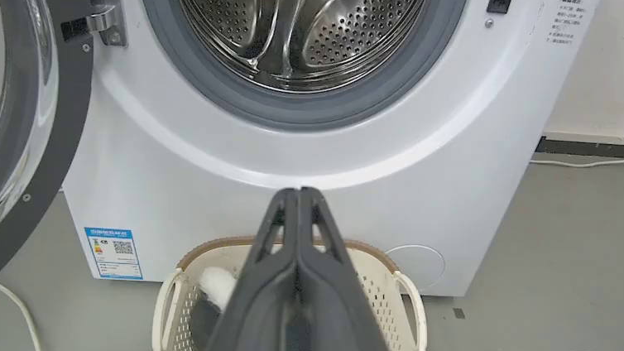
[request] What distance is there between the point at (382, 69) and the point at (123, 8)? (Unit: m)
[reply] 0.291
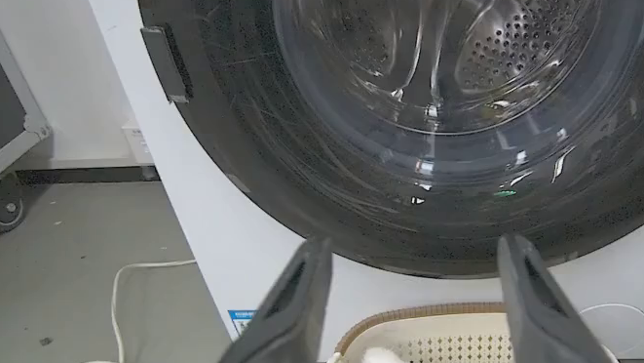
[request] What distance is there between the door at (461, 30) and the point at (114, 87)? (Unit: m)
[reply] 0.914
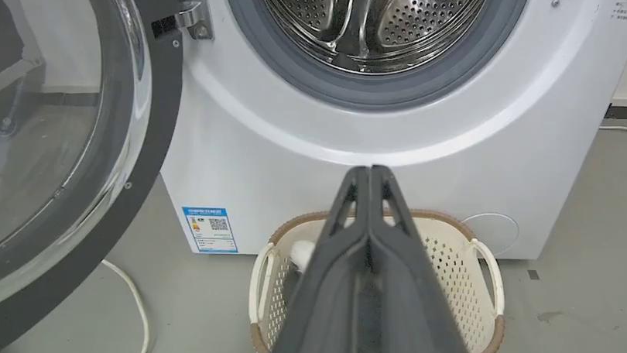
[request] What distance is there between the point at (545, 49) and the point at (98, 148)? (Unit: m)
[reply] 0.477
